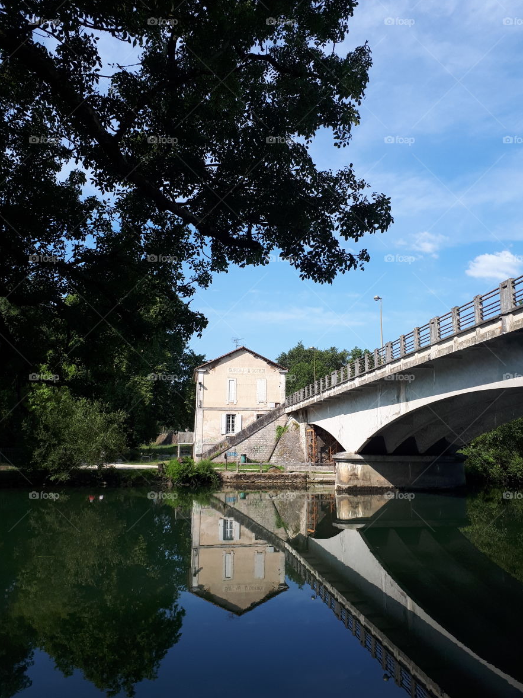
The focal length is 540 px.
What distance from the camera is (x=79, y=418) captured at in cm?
2926

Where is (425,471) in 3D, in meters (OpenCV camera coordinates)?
(8.38, 6.27, 27.46)

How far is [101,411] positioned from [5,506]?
41.9ft

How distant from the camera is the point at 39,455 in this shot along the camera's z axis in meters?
28.0

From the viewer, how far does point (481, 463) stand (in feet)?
97.2

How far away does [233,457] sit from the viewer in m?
36.3

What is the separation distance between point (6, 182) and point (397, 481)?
2372 cm

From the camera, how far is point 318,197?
833 centimetres

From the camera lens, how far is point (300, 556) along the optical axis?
1390 centimetres

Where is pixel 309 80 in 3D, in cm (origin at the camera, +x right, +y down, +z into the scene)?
(74, -412, 821)

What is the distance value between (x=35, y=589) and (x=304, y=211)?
344 inches

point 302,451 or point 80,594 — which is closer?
point 80,594

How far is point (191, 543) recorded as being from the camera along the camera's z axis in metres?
15.6

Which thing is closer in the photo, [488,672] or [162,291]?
[488,672]

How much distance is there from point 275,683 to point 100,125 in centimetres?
725

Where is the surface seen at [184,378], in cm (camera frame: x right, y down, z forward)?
(-697, 270, 4893)

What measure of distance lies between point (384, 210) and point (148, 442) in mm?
46378

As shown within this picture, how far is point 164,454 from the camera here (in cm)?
4838

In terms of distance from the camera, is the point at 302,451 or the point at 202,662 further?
the point at 302,451

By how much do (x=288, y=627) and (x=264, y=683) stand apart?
2226 millimetres

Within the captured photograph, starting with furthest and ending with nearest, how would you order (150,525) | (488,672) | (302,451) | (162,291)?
(302,451), (150,525), (162,291), (488,672)

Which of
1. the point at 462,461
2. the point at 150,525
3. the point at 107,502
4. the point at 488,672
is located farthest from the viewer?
the point at 462,461

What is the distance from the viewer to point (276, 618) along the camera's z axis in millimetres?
9148
